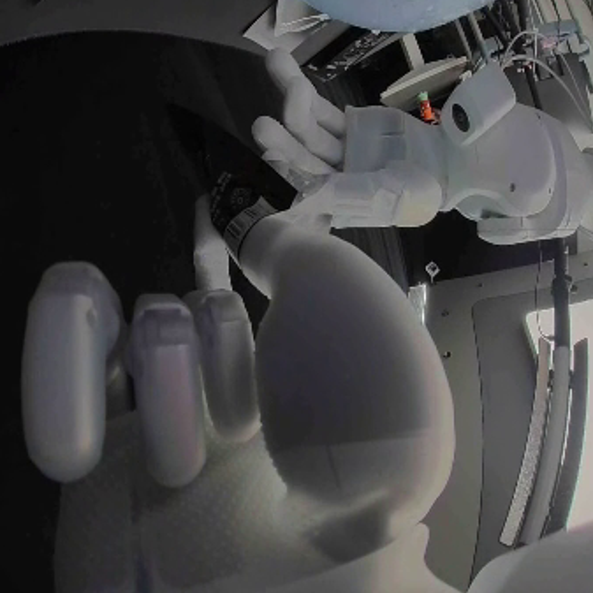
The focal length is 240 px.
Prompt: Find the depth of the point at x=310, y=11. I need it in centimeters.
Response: approx. 26.9 centimeters

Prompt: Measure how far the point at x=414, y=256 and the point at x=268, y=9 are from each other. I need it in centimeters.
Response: approx. 293.7 centimeters

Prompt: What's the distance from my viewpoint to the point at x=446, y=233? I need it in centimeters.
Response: approx. 240.4 centimeters

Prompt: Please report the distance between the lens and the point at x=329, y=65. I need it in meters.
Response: approx. 0.450 meters

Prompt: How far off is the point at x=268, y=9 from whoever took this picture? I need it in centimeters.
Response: approx. 24.0 centimeters

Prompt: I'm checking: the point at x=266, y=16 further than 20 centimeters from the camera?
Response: yes

